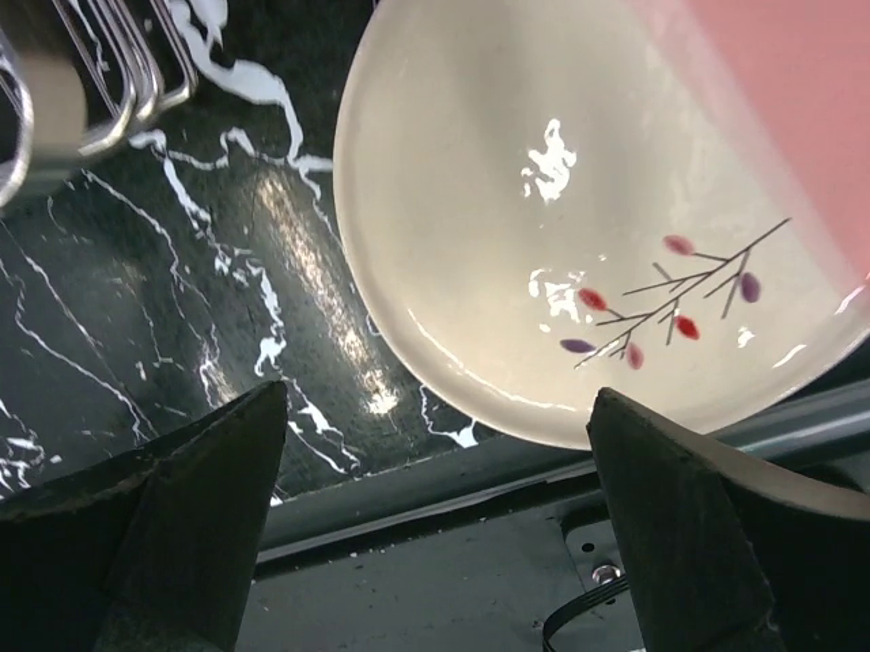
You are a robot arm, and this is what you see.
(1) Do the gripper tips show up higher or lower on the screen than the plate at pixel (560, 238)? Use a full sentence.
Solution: The gripper tips are lower in the photo.
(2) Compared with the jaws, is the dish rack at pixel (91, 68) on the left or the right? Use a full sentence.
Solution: For alignment with the dish rack, the direction of travel is left.
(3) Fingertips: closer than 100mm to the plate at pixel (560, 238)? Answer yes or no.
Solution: Yes
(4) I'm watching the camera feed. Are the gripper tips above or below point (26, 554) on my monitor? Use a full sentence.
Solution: In the image, the gripper tips are above point (26, 554).
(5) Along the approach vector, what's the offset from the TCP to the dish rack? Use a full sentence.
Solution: The forward distance from the fingertips along the gripper's axis to the dish rack is 111mm.
